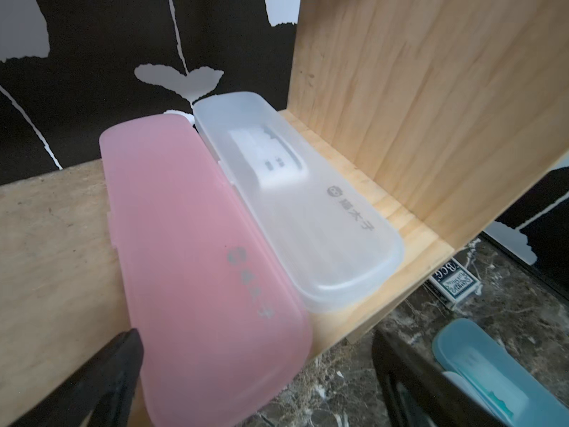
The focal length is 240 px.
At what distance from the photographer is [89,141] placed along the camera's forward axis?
294 millimetres

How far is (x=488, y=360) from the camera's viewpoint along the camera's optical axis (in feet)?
1.075

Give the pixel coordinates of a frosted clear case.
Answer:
(291, 196)

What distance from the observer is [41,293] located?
115 millimetres

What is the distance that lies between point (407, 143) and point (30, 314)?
0.239 meters

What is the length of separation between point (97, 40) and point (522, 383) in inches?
23.96

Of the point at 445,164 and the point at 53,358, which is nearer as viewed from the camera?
the point at 53,358

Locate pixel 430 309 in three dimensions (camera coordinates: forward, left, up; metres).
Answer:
(0.377, -0.208, -0.129)

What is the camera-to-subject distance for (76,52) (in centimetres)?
23.5

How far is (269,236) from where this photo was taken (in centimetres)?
13.6

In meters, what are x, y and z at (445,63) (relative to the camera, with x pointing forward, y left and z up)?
(0.138, -0.086, 0.076)

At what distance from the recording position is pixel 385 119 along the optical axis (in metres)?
0.179

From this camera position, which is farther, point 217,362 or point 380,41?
point 380,41

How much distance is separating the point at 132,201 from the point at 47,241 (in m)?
0.058

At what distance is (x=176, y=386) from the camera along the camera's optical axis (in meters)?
0.088

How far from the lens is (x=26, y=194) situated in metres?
0.151

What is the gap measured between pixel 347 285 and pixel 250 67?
35.2 centimetres

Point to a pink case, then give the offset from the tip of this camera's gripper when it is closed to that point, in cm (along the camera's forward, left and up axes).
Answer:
[198,259], offset (2.4, 3.4, 2.6)

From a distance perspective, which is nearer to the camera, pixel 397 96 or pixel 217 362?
pixel 217 362
